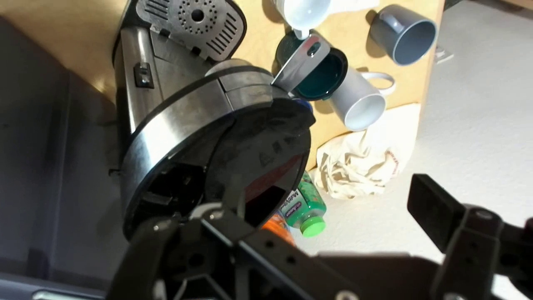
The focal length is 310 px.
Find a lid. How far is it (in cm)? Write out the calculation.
Position in the image: (313, 225)
Endpoints: (301, 232), (324, 221)
Size in pixels = sqrt((324 - 301)**2 + (232 - 221)**2) = 25 px
Actual size ~ 5.7 cm
Distance from the camera = focal length * actual size / size in pixels = 310 * 5.7 / 25 = 70.7 cm
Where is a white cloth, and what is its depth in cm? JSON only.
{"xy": [363, 157], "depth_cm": 83.2}
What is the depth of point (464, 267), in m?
0.081
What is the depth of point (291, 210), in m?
0.698
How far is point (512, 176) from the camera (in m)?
0.755
